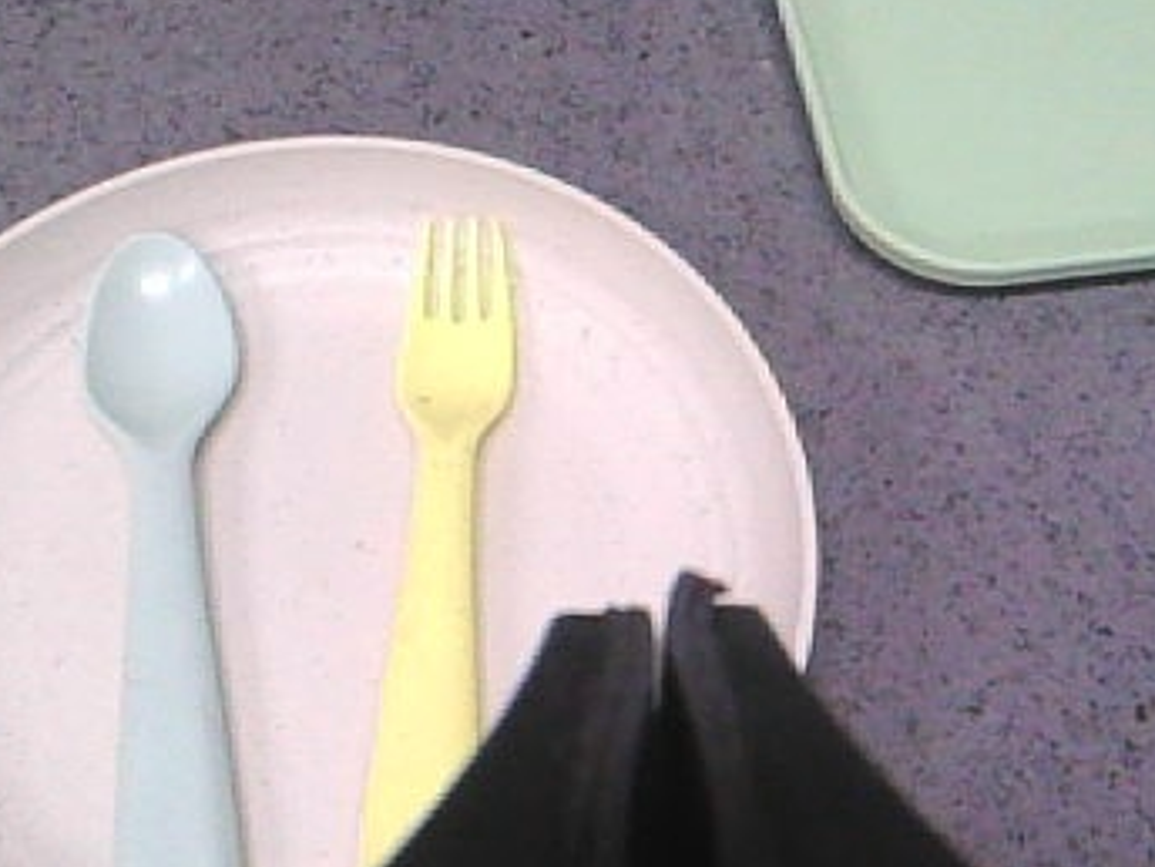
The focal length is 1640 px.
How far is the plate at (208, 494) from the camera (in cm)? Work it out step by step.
True size: about 13.5 cm
Opposite edges: (39, 217), (365, 750)
Apparent size = sqrt((365 - 39)^2 + (750 - 217)^2) = 625 px
Depth = focal length * true size / apparent size = 1640 * 13.5 / 625 = 35.4 cm
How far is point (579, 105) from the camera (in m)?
0.416
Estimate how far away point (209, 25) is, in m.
0.426
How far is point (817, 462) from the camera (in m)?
0.360
